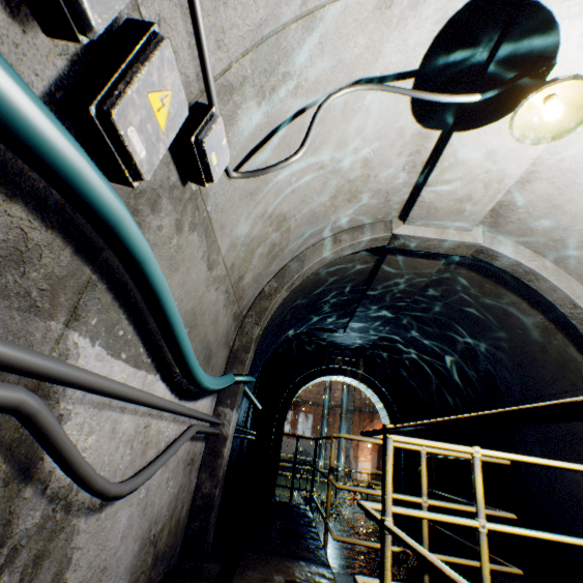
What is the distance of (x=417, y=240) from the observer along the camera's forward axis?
426 cm

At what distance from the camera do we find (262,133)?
2.13 metres

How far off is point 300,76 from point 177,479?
2.93m

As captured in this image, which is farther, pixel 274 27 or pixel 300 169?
pixel 300 169

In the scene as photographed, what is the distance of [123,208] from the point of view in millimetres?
1001

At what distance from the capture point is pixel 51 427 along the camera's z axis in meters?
0.91

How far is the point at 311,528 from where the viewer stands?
465 cm

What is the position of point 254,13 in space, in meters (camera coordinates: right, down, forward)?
(-0.17, -1.28, 1.55)

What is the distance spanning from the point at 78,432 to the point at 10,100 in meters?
1.08

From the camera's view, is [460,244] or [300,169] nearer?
[300,169]

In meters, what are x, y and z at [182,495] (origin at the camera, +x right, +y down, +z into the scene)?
(-0.89, 1.68, 2.65)

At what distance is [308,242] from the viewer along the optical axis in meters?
4.02

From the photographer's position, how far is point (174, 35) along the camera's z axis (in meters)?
1.24

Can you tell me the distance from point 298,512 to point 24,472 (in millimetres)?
5790

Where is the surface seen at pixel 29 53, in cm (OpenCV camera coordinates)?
(-62, -56, 77)

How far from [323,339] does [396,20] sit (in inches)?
295

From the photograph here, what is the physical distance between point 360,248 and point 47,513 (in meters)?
3.92

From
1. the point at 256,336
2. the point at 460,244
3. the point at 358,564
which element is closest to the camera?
the point at 256,336

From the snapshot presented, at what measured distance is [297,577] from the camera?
2860 millimetres

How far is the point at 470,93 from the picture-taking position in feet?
9.03

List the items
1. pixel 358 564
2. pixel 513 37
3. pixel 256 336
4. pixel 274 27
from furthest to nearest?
pixel 358 564 → pixel 256 336 → pixel 513 37 → pixel 274 27

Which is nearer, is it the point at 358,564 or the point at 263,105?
the point at 263,105

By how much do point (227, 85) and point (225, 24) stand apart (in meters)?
0.25
